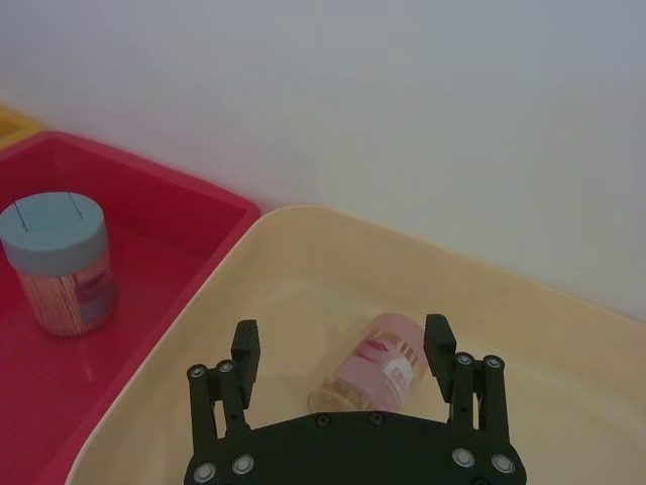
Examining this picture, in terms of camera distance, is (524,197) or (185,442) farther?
(524,197)

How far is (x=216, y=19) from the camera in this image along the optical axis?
242 millimetres

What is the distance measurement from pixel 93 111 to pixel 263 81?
0.154 metres

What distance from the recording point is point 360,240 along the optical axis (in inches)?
11.58

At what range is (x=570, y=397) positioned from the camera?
0.300 m

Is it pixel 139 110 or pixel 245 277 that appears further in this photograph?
pixel 139 110

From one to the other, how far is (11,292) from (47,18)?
0.192 meters

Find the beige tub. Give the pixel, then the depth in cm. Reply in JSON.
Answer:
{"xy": [304, 293], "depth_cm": 31.9}

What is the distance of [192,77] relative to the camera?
270 millimetres

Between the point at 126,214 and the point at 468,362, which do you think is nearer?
the point at 468,362

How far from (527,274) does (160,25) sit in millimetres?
298

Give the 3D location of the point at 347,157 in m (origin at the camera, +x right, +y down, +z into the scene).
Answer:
(0.016, -0.058, 0.270)

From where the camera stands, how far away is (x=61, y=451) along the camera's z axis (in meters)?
0.147

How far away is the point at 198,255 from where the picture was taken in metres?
0.317

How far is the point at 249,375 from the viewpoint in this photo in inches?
5.78

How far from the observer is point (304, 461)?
0.320ft

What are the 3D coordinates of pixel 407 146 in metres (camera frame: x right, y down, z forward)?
(0.052, -0.061, 0.253)

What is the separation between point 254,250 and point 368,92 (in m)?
0.125
